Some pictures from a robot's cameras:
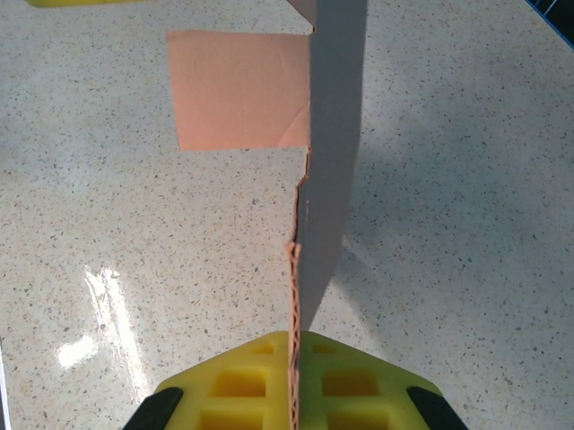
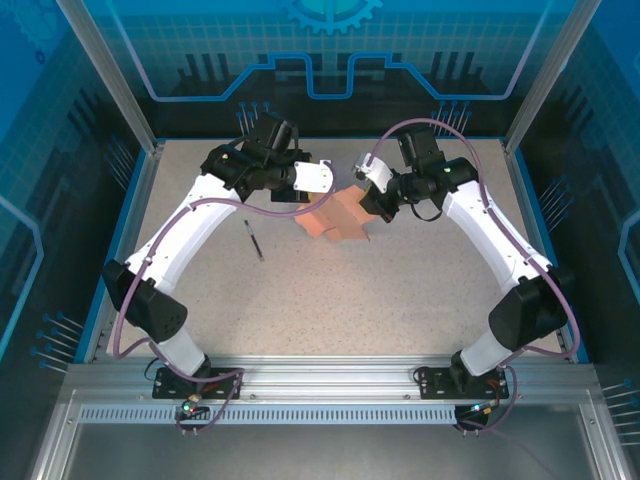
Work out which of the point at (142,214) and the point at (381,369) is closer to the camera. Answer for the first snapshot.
the point at (381,369)

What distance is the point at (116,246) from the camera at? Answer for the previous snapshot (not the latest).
approx. 36.3cm

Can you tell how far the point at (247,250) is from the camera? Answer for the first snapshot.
approx. 35.4cm

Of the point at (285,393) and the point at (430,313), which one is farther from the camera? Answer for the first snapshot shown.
the point at (430,313)

